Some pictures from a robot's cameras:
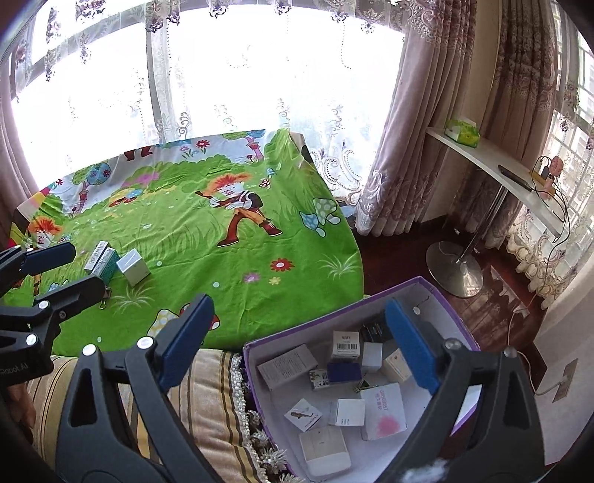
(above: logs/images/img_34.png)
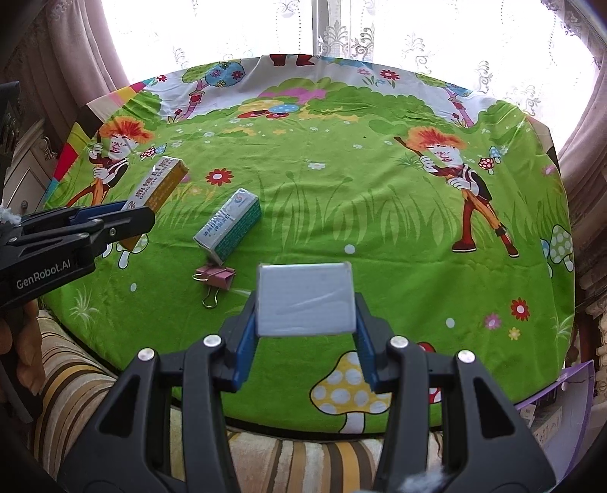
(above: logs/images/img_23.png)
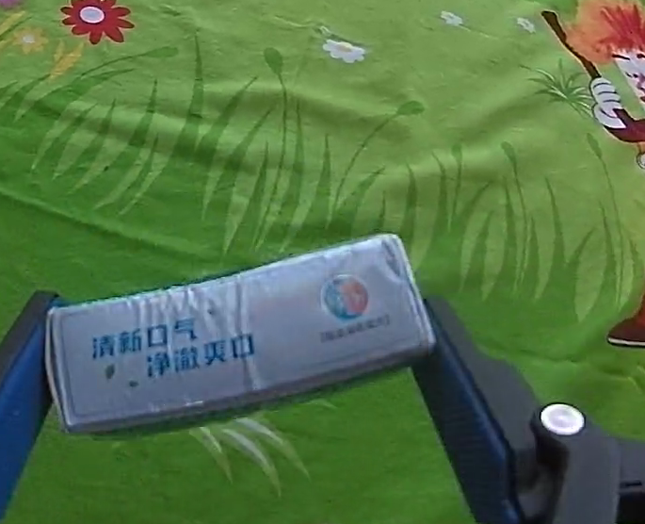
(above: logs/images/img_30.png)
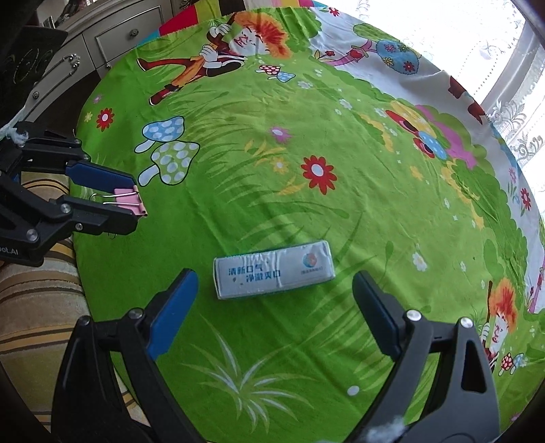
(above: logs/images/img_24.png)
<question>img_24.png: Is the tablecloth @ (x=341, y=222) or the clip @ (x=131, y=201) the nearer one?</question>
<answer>clip</answer>
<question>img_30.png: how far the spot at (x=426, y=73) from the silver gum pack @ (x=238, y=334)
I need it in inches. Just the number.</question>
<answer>9</answer>
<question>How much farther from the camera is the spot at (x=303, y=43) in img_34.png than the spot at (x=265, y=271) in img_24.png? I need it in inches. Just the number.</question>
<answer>18</answer>
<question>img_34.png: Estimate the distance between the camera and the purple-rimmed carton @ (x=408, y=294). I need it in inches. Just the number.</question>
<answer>14</answer>
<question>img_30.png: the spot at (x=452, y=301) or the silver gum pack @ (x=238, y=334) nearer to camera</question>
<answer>silver gum pack @ (x=238, y=334)</answer>
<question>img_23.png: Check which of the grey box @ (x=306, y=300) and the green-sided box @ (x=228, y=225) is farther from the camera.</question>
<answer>green-sided box</answer>
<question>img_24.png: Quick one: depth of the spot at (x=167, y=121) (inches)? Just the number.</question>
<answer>8</answer>
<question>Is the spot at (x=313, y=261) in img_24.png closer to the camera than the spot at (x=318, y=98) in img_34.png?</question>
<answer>Yes.</answer>
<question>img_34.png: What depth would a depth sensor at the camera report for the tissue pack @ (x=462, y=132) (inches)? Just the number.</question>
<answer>26</answer>
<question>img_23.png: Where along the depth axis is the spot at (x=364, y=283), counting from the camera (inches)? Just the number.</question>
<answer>8</answer>
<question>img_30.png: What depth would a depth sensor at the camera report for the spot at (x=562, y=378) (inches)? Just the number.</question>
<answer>9</answer>
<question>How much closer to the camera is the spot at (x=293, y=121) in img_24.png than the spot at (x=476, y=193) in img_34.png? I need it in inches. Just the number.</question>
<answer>37</answer>
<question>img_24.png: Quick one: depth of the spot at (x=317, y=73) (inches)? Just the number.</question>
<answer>11</answer>
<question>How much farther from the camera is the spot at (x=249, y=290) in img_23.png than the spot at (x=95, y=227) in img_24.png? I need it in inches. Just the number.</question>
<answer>5</answer>
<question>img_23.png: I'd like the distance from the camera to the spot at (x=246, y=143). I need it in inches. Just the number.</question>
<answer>13</answer>
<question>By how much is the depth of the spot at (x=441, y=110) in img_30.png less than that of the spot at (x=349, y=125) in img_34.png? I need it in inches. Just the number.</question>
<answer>23</answer>
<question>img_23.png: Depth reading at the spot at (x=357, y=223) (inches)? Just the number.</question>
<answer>9</answer>
